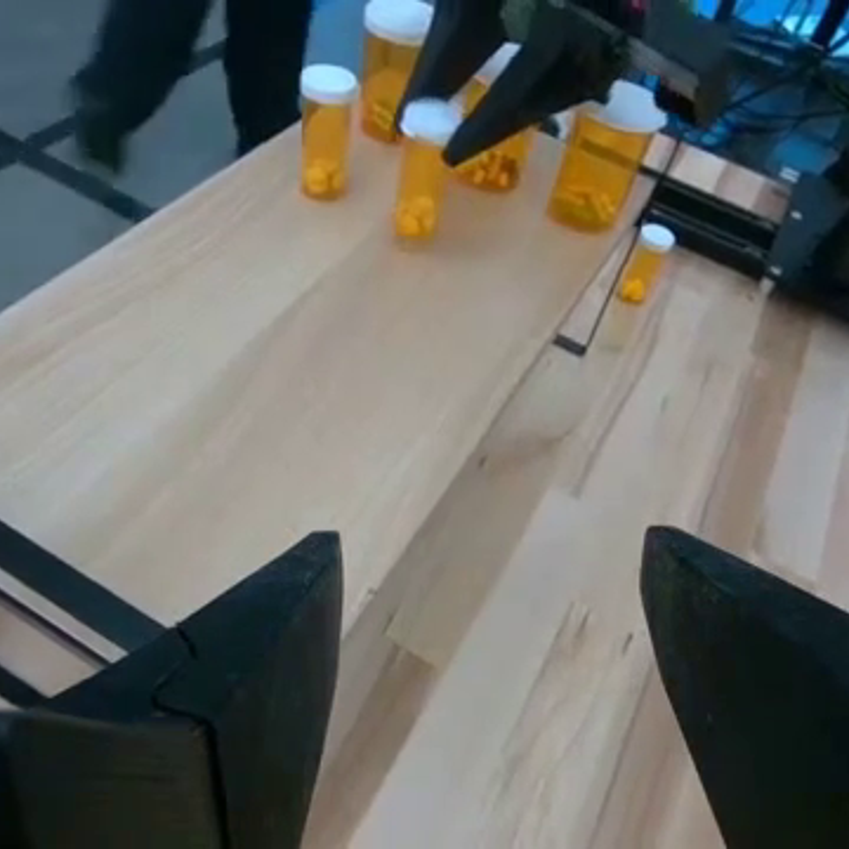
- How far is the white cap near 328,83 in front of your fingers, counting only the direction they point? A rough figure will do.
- Something like 12 inches.
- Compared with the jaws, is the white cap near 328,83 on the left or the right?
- The white cap near 328,83? left.
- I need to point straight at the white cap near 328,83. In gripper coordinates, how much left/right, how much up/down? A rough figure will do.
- Move 2 inches left and 3 inches up.
